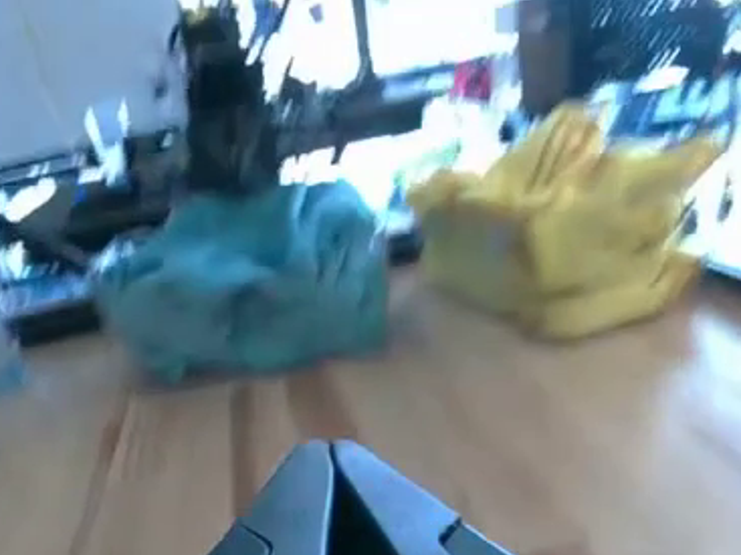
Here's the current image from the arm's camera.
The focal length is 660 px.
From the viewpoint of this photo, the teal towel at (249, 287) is 52.0 cm away.
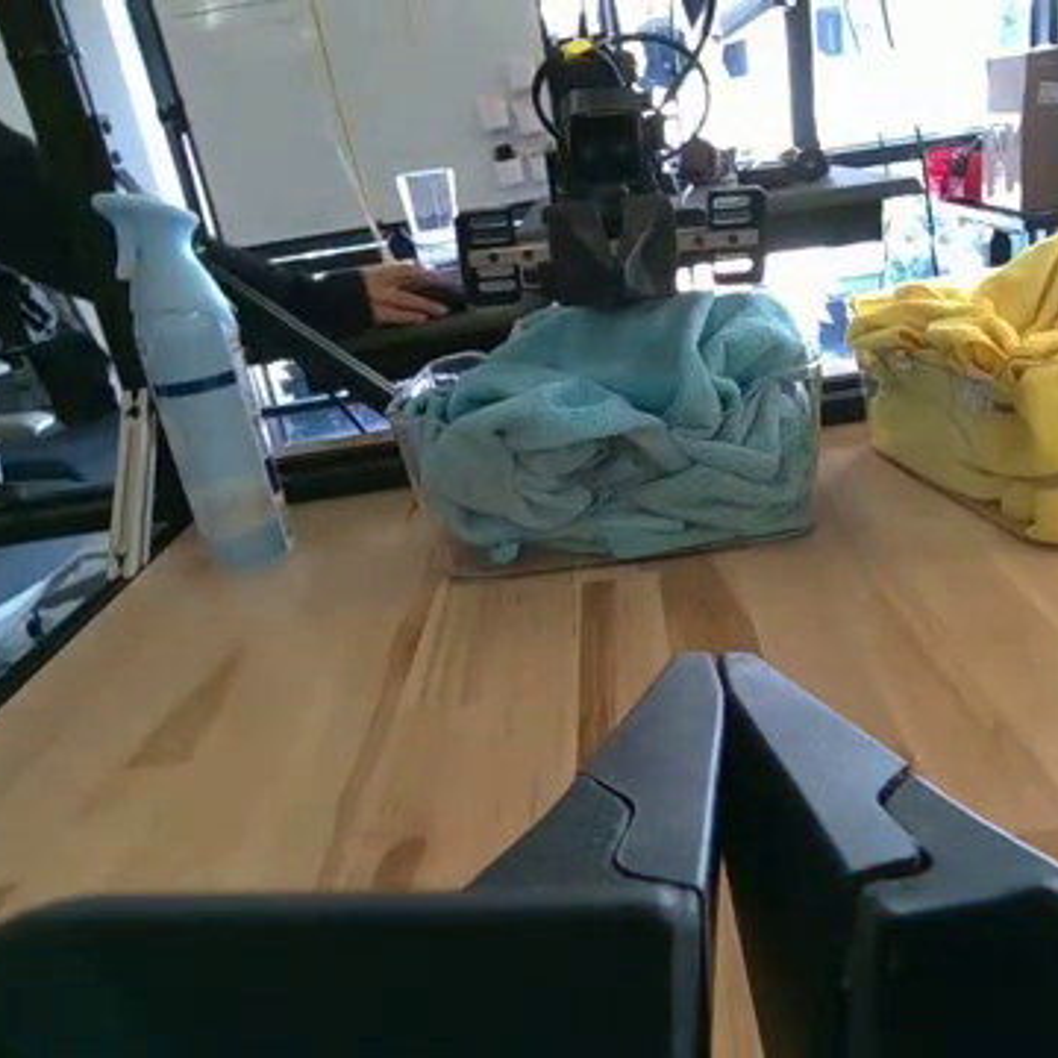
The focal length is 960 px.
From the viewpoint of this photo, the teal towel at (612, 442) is 53.9 cm away.
